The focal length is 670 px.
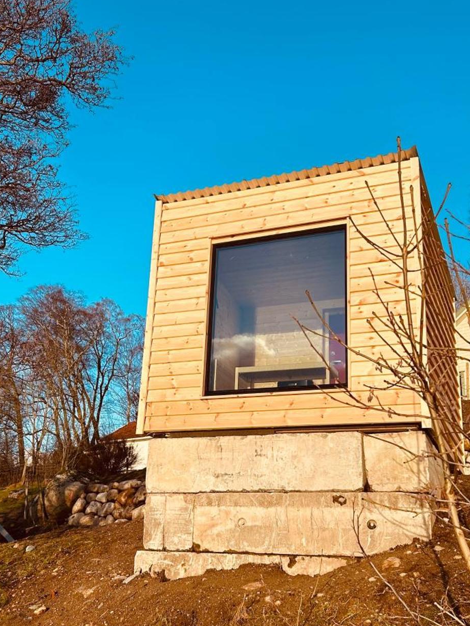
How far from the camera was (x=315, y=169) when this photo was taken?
798cm

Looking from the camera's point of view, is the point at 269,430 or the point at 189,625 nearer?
the point at 189,625

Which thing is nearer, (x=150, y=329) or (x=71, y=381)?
(x=150, y=329)

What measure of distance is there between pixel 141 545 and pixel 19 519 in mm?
5617

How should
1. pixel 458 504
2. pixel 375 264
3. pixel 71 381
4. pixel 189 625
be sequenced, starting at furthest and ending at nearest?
pixel 71 381 > pixel 375 264 > pixel 189 625 > pixel 458 504

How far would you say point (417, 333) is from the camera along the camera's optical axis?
716 centimetres

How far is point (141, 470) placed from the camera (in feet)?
42.1

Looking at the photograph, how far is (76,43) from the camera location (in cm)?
1070

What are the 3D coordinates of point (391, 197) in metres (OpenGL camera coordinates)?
(1.73, 1.27, -7.58)

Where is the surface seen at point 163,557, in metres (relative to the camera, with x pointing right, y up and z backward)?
(-0.80, -2.72, -7.28)

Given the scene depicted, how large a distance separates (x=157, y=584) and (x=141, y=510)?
3.24m

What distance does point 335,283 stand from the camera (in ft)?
25.0

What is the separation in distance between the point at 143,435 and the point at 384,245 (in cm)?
355

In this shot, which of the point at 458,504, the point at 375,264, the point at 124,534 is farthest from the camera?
the point at 124,534

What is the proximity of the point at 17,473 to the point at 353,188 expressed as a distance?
17469 millimetres

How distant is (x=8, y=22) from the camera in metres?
10.0

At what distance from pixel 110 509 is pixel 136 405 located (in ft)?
56.9

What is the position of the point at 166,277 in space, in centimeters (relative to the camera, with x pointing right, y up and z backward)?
(-87, 44, -845)

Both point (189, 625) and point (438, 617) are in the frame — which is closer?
point (438, 617)

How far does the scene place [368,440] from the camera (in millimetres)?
6862

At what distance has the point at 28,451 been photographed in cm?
2135

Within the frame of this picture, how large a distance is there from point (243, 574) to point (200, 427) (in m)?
1.66

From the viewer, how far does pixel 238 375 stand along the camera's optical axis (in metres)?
7.69
